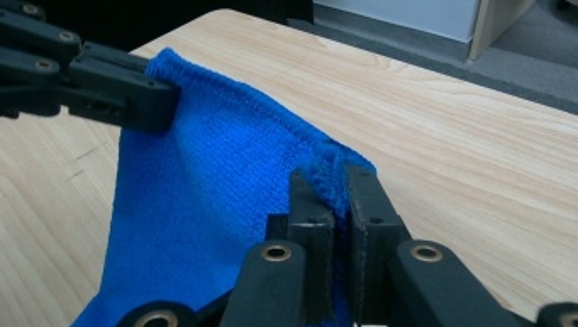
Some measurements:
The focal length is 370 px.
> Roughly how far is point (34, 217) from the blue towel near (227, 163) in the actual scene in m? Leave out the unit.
0.243
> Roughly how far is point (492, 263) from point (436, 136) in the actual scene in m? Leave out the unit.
0.116
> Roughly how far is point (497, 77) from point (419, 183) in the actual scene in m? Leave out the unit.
1.271
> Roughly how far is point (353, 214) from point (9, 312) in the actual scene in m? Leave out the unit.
0.263
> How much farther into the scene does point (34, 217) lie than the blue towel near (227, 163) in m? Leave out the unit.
0.158
